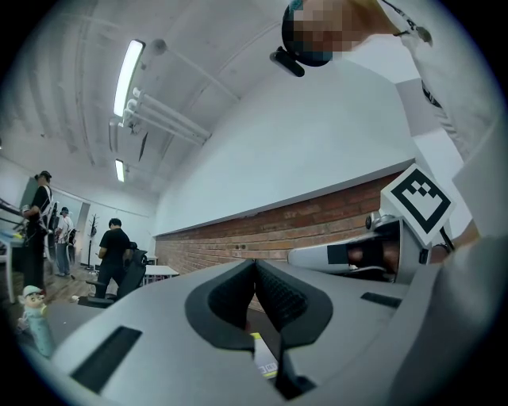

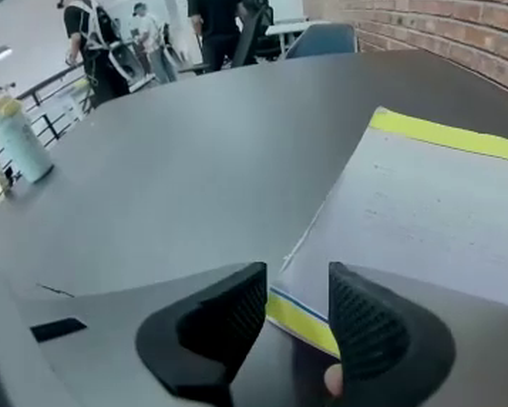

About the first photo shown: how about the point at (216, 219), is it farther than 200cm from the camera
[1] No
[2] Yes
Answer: 1
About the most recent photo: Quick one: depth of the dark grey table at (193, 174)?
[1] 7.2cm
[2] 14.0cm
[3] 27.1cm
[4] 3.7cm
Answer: 3
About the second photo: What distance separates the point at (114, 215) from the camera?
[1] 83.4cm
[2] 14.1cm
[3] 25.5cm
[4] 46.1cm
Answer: 3
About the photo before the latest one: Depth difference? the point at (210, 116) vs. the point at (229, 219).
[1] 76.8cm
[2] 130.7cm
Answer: 1
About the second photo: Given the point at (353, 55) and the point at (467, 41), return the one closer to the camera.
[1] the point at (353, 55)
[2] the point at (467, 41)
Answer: 2
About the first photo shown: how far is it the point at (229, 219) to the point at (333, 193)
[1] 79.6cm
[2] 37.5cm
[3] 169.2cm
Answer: 1
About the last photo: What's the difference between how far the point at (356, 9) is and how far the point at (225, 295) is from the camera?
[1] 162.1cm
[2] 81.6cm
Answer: 2
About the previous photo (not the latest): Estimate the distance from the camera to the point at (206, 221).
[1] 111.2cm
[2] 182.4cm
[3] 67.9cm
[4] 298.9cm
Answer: 1
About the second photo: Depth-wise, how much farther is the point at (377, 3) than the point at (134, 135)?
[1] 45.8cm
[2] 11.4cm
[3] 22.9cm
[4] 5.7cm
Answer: 3
